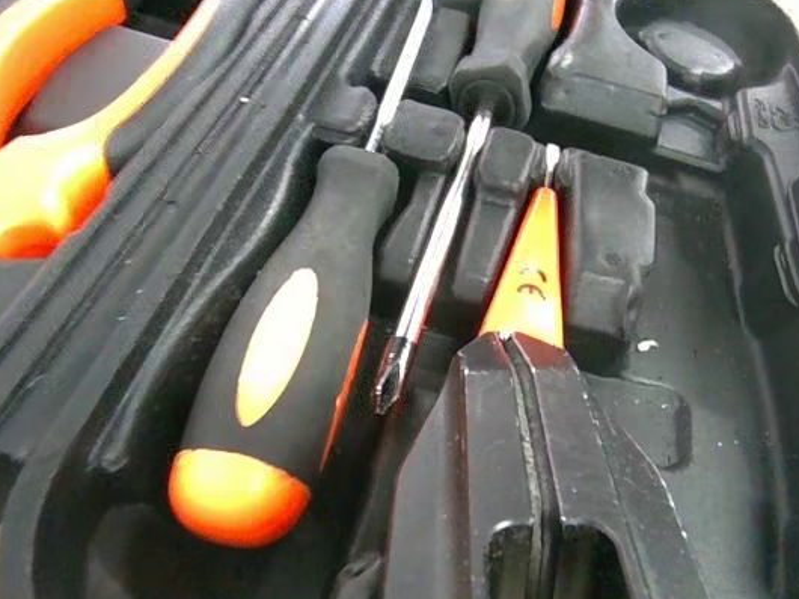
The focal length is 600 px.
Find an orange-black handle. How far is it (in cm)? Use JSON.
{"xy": [267, 411], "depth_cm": 8.9}
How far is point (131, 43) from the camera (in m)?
0.144
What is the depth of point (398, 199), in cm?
13.2
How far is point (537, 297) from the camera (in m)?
0.117
